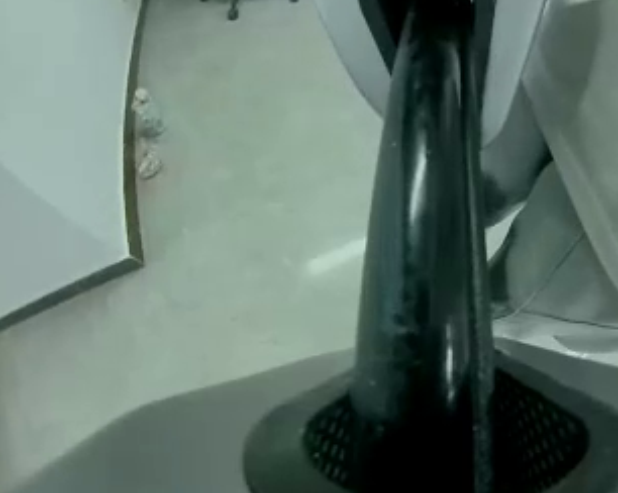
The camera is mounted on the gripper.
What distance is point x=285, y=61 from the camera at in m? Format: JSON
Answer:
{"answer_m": 1.47}
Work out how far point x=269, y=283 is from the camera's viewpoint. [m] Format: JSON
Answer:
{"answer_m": 1.09}
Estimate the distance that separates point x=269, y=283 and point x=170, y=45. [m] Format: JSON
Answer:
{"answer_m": 1.54}
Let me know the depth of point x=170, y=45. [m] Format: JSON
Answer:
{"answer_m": 1.64}
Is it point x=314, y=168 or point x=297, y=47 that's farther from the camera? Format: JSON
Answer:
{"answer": "point x=297, y=47"}
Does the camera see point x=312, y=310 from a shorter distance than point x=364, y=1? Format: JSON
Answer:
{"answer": false}
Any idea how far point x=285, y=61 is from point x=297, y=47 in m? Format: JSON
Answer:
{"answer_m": 0.14}
